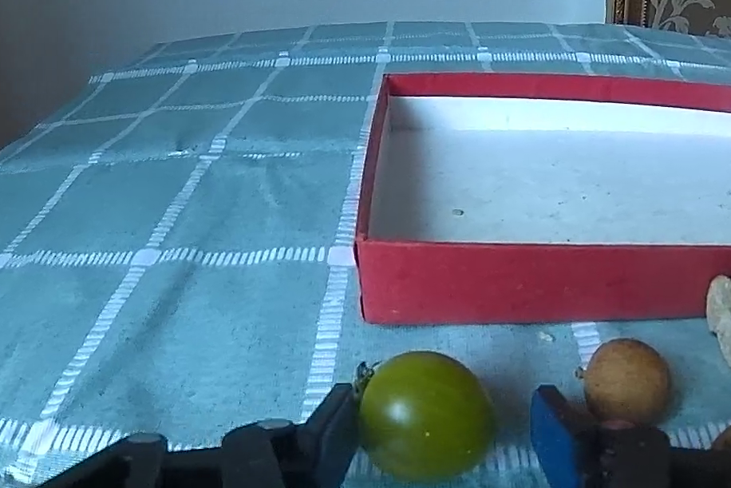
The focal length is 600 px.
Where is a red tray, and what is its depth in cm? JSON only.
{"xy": [665, 284], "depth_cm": 19.1}
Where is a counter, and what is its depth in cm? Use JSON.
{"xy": [67, 267], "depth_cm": 23.1}
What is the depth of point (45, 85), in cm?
71.4
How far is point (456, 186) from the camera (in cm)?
28.6
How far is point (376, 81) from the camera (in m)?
0.45
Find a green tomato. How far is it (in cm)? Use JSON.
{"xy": [426, 417], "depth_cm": 13.6}
